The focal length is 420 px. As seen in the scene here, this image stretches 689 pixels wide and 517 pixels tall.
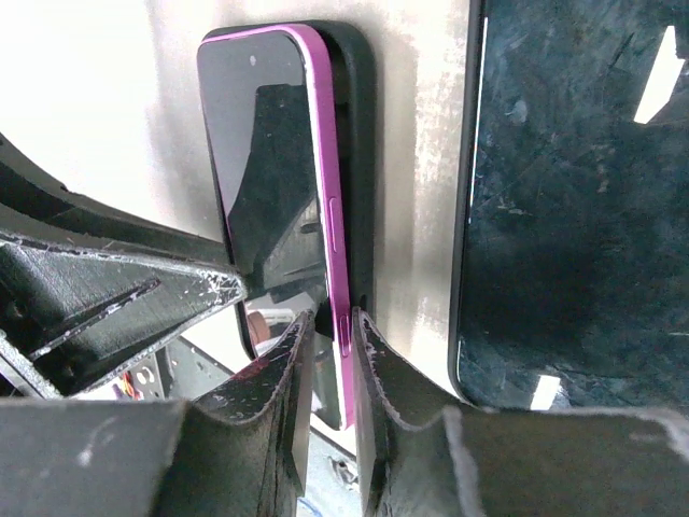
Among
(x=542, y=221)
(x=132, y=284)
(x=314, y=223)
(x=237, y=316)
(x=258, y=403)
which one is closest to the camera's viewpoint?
(x=258, y=403)

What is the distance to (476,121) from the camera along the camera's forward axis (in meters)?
0.104

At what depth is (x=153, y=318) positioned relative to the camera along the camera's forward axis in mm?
168

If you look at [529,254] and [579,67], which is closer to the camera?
[579,67]

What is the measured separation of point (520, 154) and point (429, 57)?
1.53 inches

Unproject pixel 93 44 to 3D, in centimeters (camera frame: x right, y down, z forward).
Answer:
(-13.0, -11.2, 21.5)

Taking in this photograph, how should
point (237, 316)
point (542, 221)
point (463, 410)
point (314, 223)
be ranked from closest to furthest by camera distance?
point (463, 410) → point (542, 221) → point (314, 223) → point (237, 316)

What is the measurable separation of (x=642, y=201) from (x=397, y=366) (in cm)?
6.3

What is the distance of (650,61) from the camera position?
0.260 ft

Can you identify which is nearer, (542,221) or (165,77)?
(542,221)

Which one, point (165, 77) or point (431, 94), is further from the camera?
point (165, 77)

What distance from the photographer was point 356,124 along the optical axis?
0.409 feet

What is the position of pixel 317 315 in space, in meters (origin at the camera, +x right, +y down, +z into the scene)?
(-0.010, 0.019, 0.153)

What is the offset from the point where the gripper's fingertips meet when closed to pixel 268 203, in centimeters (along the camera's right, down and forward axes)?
(-2.3, -4.1, 0.2)

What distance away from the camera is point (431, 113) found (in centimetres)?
12.1

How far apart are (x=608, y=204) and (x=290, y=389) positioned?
79mm

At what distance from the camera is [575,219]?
9.8cm

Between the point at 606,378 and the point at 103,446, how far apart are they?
4.54 inches

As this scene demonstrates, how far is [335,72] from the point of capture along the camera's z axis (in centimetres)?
12.2

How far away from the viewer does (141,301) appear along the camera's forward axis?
0.164 m

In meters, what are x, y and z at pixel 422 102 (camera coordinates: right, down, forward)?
(0.023, -0.046, 0.121)

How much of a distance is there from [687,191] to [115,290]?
17.4 centimetres

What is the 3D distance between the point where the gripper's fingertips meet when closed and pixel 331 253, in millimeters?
26

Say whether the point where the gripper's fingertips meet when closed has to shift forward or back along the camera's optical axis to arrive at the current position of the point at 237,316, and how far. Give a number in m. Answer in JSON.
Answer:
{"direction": "forward", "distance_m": 0.068}

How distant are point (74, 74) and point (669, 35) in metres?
0.276

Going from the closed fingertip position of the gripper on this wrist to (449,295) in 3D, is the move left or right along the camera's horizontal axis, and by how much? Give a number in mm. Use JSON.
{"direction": "right", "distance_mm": 39}

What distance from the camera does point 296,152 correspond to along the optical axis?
0.130 metres
